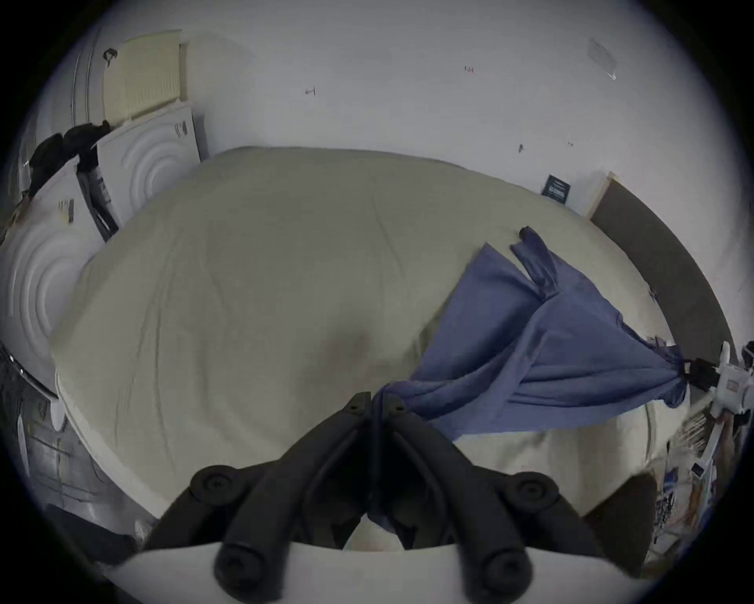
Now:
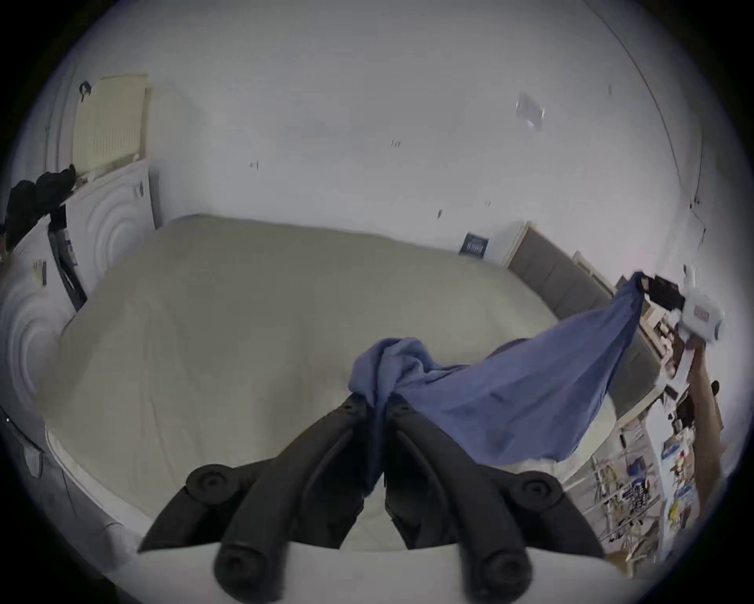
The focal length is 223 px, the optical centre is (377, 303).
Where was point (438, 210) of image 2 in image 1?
[516, 145]
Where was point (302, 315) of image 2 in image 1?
[375, 217]
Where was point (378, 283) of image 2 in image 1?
[464, 200]
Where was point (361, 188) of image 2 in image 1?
[433, 113]
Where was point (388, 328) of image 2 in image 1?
[485, 243]
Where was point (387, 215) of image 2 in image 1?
[463, 144]
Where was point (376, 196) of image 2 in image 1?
[450, 122]
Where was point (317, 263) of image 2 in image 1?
[389, 177]
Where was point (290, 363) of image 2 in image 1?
[359, 265]
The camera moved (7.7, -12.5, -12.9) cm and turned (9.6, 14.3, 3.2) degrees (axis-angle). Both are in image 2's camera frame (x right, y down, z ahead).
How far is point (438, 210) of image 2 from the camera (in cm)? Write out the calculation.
Match in image 1: (516, 145)
Lens distortion: too large to triangulate
Depth by eye ≈ 109.4 cm
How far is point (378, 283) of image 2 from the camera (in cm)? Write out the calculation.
Match in image 1: (464, 200)
Lens distortion: too large to triangulate
Depth by eye ≈ 75.8 cm
